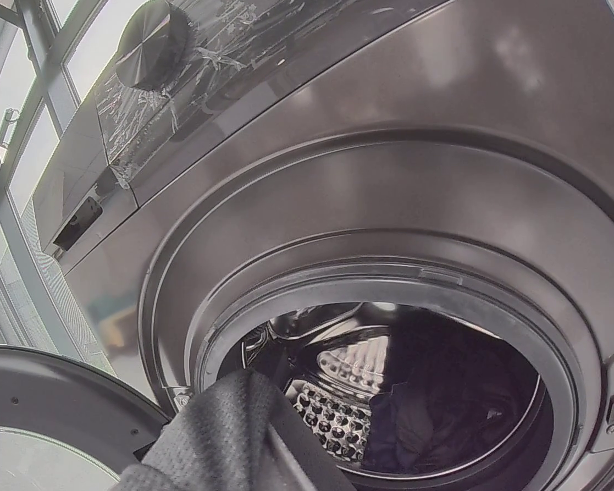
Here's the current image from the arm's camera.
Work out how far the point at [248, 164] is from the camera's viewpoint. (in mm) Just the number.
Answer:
156
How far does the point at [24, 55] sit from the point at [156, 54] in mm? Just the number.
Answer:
2200
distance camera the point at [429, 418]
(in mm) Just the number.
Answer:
333
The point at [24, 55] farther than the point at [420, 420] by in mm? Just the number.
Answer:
696
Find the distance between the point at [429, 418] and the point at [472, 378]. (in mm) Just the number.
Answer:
74
